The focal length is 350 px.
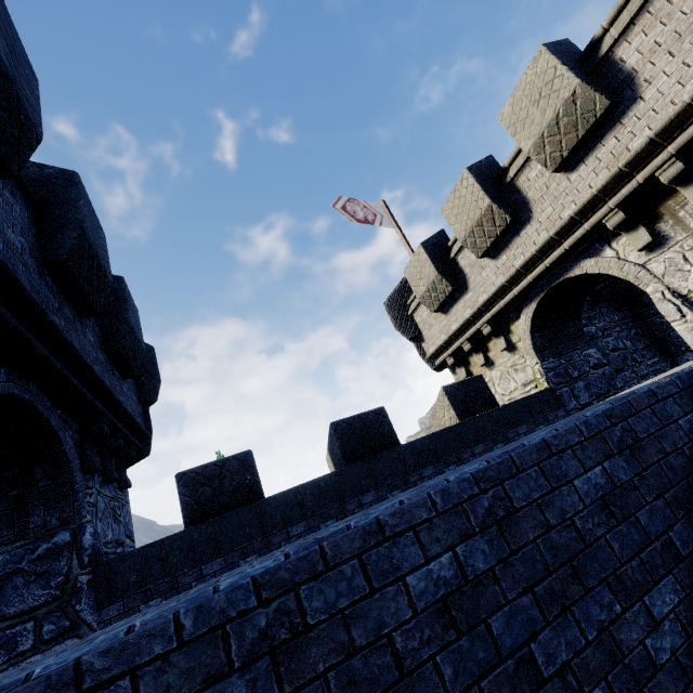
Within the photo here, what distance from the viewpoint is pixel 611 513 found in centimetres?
315

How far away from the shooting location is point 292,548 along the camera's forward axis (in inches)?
101

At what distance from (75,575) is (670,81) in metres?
11.2

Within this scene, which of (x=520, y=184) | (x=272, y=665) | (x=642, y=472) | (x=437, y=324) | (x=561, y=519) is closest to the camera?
(x=272, y=665)

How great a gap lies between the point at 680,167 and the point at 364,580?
7537 millimetres

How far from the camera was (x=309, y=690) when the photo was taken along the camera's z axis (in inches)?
80.7

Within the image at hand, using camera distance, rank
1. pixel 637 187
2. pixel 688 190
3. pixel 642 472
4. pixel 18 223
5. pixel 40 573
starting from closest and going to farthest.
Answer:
pixel 642 472 < pixel 18 223 < pixel 40 573 < pixel 688 190 < pixel 637 187

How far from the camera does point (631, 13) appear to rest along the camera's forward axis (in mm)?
5488

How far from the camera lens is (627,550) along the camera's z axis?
3.02 metres

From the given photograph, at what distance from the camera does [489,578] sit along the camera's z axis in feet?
8.57

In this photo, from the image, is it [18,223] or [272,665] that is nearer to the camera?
[272,665]

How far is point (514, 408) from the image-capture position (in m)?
7.97

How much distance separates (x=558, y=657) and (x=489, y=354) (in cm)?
859

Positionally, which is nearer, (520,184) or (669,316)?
(669,316)

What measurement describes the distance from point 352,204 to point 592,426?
1192 cm

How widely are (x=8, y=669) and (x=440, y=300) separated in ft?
35.7

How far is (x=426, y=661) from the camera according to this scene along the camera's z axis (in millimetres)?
2266

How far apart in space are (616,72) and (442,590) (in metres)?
8.24

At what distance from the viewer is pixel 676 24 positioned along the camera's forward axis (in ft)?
16.9

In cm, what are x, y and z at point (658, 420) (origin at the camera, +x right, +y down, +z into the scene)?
(350, 83, 388)

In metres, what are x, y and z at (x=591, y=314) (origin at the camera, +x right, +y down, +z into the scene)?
(9.19, -1.20, 12.98)

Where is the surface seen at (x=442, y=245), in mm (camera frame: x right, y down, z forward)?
(2997, -3166, 10836)

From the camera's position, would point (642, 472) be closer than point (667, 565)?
No
